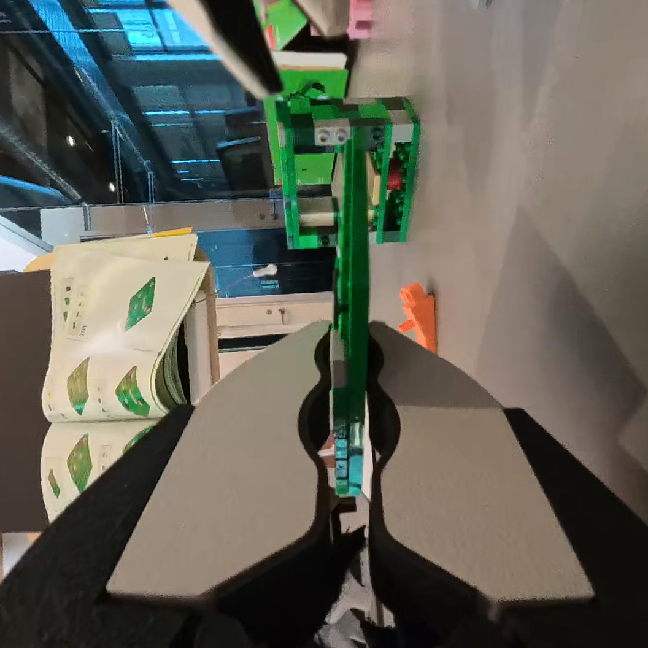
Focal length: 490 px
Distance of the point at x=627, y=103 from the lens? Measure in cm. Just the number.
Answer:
9.2
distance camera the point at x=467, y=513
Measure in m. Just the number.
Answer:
0.072
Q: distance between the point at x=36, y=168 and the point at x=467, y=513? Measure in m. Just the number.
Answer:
5.043
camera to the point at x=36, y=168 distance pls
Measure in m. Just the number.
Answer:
4.326
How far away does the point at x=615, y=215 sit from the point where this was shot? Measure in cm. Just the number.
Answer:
9.6
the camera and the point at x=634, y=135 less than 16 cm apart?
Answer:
Yes.
